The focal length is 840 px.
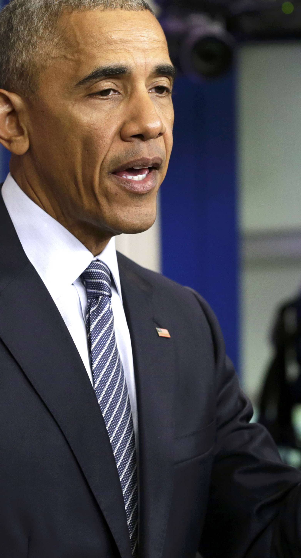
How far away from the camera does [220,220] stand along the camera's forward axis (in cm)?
618

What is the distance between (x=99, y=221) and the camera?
3.85 feet

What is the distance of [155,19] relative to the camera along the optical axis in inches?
47.6

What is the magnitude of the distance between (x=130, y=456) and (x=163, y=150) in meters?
0.43

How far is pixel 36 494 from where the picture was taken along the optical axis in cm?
106

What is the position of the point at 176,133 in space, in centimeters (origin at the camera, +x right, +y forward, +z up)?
(19, 619, 108)

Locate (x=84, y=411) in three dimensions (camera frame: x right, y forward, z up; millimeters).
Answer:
(-87, 1098, -173)

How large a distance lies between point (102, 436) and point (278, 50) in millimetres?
6097

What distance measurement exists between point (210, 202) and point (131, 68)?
502 centimetres

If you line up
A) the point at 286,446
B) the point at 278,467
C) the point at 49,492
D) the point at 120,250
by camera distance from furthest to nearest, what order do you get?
the point at 286,446
the point at 120,250
the point at 278,467
the point at 49,492

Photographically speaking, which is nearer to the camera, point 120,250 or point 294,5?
point 120,250

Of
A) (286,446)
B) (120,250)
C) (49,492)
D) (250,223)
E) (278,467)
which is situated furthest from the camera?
(250,223)

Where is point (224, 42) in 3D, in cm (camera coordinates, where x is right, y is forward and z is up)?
(38, 425, 120)

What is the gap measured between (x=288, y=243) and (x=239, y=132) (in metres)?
0.98

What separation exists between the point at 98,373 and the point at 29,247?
0.20m

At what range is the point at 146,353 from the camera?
1244 mm

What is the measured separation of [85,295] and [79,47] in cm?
34

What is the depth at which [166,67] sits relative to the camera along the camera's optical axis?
1.18m

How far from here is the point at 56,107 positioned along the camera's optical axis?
45.1 inches

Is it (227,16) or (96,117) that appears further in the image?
(227,16)

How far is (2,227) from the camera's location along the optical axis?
1.18 metres

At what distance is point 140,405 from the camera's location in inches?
46.8

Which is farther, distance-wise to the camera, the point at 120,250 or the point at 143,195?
the point at 120,250
